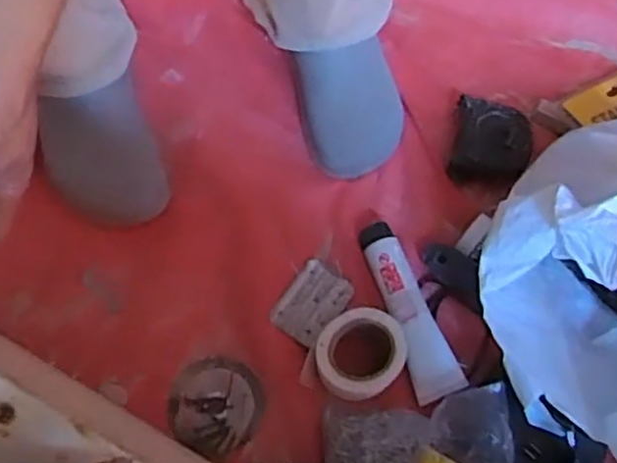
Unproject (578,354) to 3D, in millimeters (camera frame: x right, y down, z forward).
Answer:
(237, 108, 593)

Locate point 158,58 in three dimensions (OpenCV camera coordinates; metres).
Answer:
(-0.160, -0.185, 0.754)

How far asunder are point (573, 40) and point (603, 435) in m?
0.444

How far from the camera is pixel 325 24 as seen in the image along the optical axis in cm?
60.9

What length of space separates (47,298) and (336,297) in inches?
10.88

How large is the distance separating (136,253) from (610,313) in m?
0.455

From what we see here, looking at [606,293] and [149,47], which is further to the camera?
[149,47]

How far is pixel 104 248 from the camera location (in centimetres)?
69.0

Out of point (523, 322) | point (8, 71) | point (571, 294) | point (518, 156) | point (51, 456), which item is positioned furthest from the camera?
point (518, 156)

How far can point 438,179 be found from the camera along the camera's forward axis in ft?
2.374

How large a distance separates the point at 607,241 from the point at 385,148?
0.875 feet

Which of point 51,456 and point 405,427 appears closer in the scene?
point 51,456

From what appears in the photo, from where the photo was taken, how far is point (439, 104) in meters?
0.749

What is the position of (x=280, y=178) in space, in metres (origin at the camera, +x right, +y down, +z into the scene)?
(-0.029, -0.055, 0.714)

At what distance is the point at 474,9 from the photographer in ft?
2.556

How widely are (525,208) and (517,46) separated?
11.12 inches

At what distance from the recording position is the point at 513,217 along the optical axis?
0.563 m

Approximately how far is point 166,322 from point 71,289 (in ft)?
0.320

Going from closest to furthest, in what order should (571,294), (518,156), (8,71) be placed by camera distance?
(8,71), (571,294), (518,156)

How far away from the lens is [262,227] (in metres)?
0.696

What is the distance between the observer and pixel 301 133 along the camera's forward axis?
0.728 m

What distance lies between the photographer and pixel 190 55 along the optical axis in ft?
2.493
